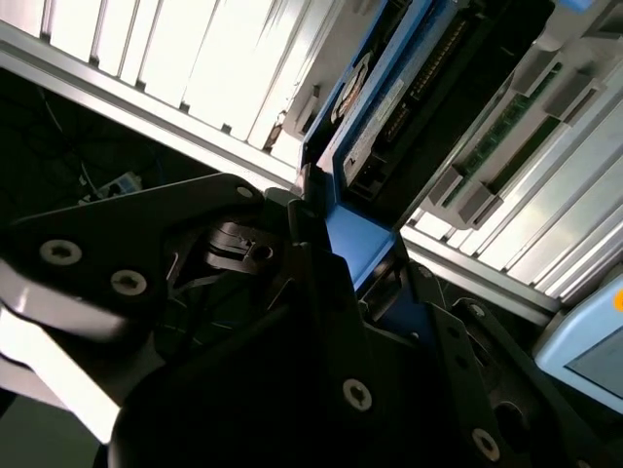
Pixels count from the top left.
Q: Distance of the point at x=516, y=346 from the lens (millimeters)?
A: 112 millimeters.
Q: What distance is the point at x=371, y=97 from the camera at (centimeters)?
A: 14.3 centimeters.
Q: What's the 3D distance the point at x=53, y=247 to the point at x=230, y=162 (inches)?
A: 11.7 inches.
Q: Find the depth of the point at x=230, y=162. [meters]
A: 0.355 meters.
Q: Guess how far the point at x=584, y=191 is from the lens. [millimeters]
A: 358 millimeters.
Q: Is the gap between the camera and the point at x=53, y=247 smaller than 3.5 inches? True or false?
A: True.
